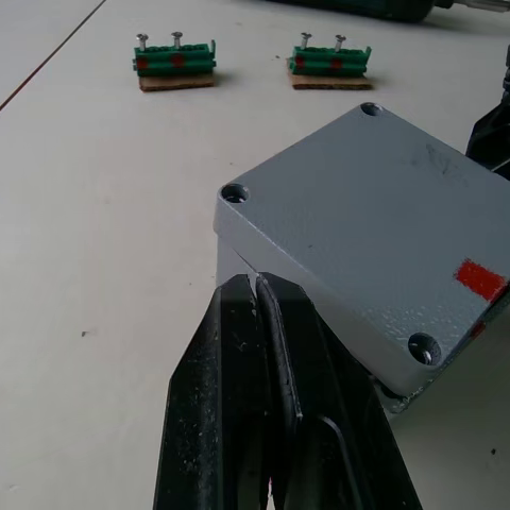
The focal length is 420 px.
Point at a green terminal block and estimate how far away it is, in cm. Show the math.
Position in the image: (188, 58)
Endpoints: (135, 54), (214, 54)
Size in pixels = 214 - 135 = 79 px
Physical size: about 4.5 cm
Depth = focal length * physical size / size in pixels = 420 * 4.5 / 79 = 23.9 cm
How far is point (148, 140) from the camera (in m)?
0.21
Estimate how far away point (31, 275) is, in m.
0.16
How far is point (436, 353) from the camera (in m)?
0.09
